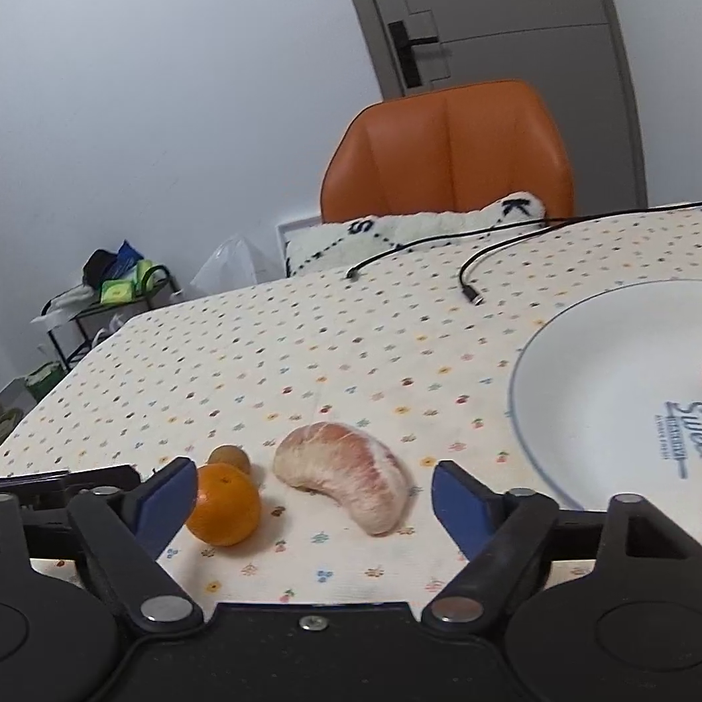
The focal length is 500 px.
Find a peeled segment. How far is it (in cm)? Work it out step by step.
Location: (333, 459)
Edges: (330, 496), (367, 435)
Size in pixels = √((367 - 330)² + (496 - 435)²) = 71 px
True size ≈ 3.7 cm
Depth = focal length · true size / size in pixels = 500 · 3.7 / 71 = 26.1 cm
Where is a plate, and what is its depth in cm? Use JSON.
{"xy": [614, 408], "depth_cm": 22.7}
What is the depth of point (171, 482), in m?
0.115
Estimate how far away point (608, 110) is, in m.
1.335
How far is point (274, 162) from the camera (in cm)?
169.8
